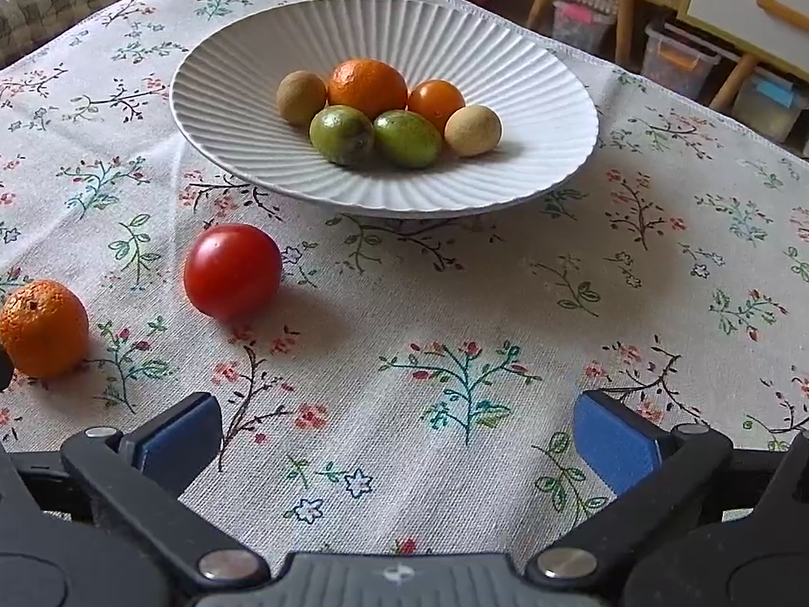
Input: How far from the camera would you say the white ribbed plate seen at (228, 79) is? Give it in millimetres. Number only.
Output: 275
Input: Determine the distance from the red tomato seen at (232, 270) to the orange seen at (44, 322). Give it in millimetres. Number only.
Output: 72
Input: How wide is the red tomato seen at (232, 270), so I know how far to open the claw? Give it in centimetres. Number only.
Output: 3.6
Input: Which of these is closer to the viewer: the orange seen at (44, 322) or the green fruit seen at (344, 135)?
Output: orange
